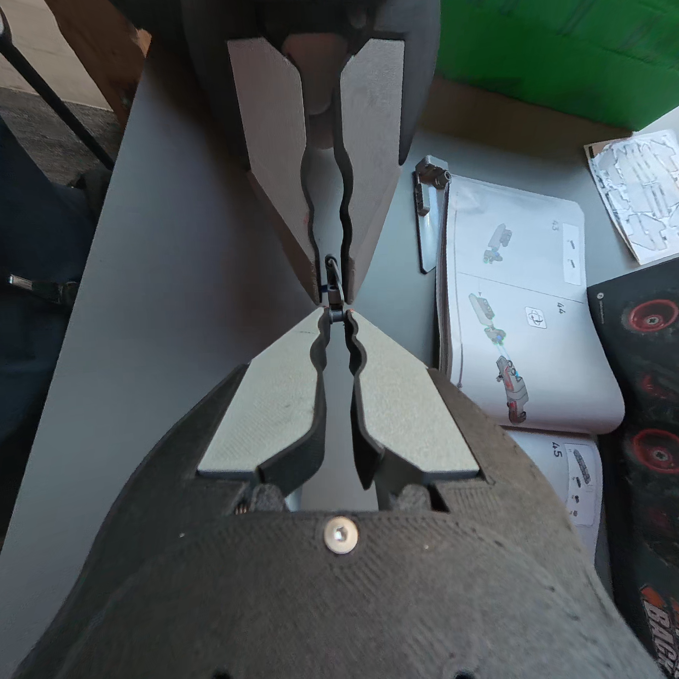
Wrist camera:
Estimate the camera's range to pixel [313, 428]. Measure in centimeters. Digits only. 7.4
As seen in the photo, which lies farther from the camera: pixel [77, 559] or pixel [369, 364]? pixel [77, 559]
what is distance of pixel [69, 568] to the camera
Measure in centimeters. Digits only. 15.5
Please report the distance between the lens and pixel [387, 311]. Measure in centimeters. Digits only. 20.6
depth from camera for pixel [517, 331]
Measure in centimeters. Digits only. 20.0
